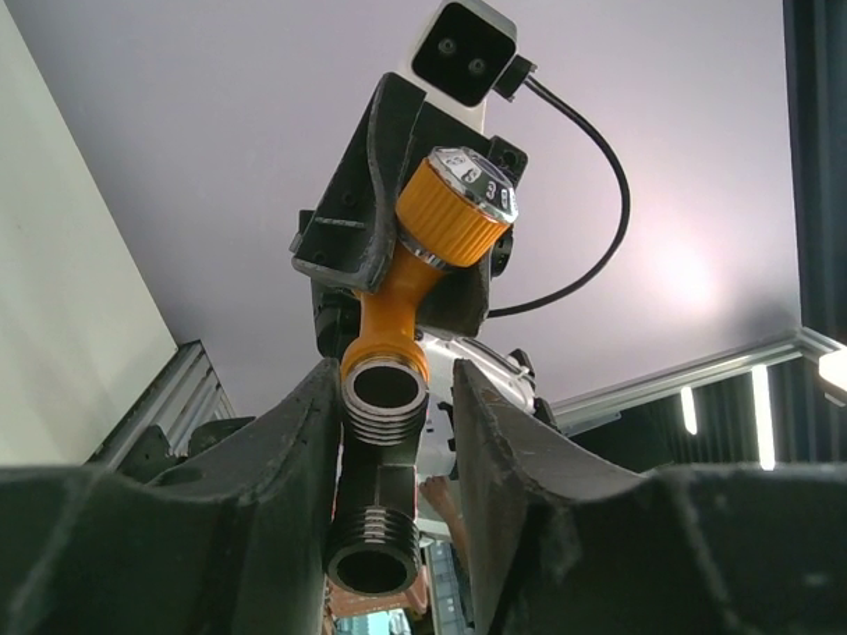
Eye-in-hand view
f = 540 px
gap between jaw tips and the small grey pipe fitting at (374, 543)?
4.7cm
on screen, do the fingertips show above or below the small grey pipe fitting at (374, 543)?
above
